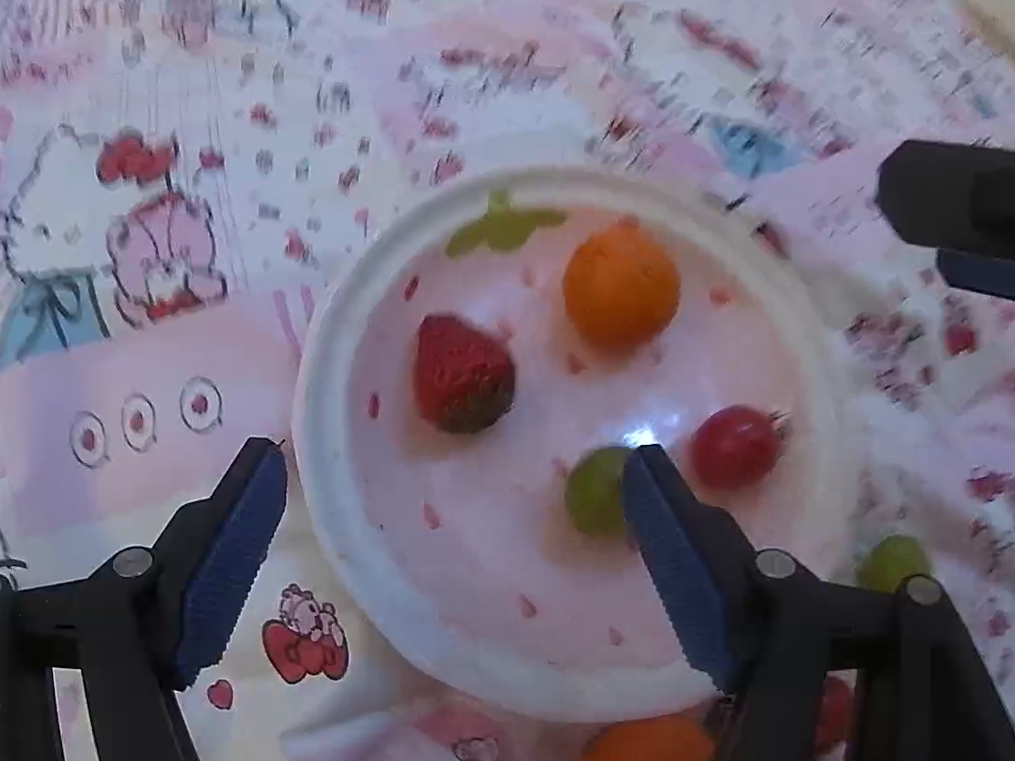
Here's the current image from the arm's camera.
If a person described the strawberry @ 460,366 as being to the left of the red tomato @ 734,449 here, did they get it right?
Yes
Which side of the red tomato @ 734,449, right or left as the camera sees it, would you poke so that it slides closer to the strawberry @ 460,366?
Right
